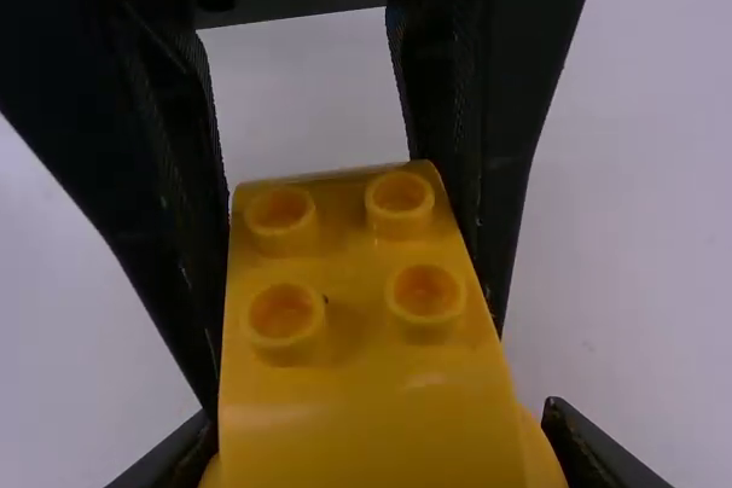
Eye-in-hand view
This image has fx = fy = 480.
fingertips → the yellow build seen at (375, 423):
42 mm
